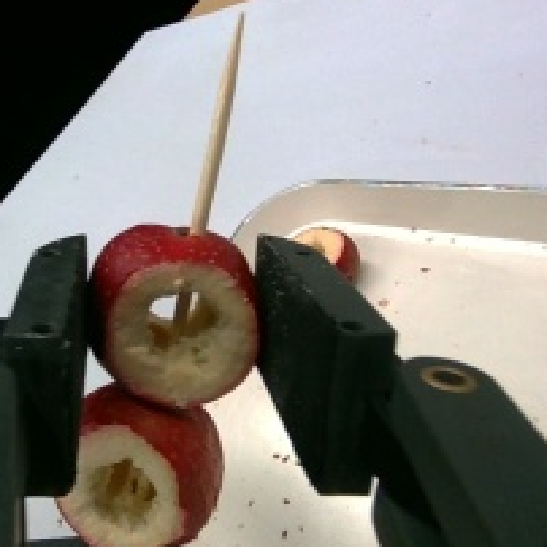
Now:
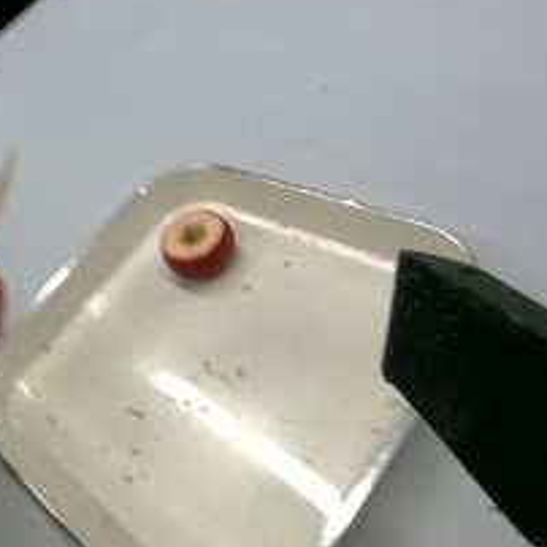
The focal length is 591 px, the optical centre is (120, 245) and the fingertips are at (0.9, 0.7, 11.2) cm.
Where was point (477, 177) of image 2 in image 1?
out of view
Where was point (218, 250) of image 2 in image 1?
[342, 266]
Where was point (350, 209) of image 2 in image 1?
[492, 195]
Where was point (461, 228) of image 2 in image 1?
out of view
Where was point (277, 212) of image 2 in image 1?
[403, 216]
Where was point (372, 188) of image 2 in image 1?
[513, 169]
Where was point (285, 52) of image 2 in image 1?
[376, 58]
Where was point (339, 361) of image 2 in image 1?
[515, 368]
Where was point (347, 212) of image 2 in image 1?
[489, 199]
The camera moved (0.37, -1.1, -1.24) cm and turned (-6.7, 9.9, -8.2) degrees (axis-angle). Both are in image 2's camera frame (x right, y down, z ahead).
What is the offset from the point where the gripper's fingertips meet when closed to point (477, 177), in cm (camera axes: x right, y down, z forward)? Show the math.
Same point in image 1: out of view, so can't triangulate
Estimated depth ≈ 22.1 cm
Right of the camera ≈ 13.5 cm
Down from the camera ≈ -2.6 cm
Offset = (right, down, depth) − fingertips = (13.5, -2.6, 22.1) − (0.9, 0.7, 11.2) = (12.6, -3.3, 10.9) cm
If I closed now, would that point be between the fingertips? no
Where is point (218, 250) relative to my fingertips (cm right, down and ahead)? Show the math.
Same point in image 1: (342, 266)
Lens distortion: small
With the camera's turn undone = (342, 266) rotated by (6.7, -9.9, 8.2) degrees = (232, 220)
Shift in y = 220 − 250 = -30 px
Pixels from centre = 220 − 245 = -25 px
Depth = (focal length × move down − pixels from centre × move ahead) ÷ shift = (591 × (-1.1) − (-25) × (-1.24)) ÷ (-30) = (-650.1 − 31) ÷ (-30) = -681.1 ÷ (-30) = 22.7 cm
Right of the camera = (x − centre x) × depth ÷ focal length = (218 − 120) × 22.7 ÷ 591 = 3.8 cm
Down from the camera = (y − centre y) × depth ÷ focal length = (250 − 245) × 22.7 ÷ 591 = 0.2 cm
Offset = (right, down, depth) − fingertips = (3.8, 0.2, 22.7) − (0.9, 0.7, 11.2) = (2.9, -0.5, 11.5) cm
If I closed now, would that point be between the fingertips? no
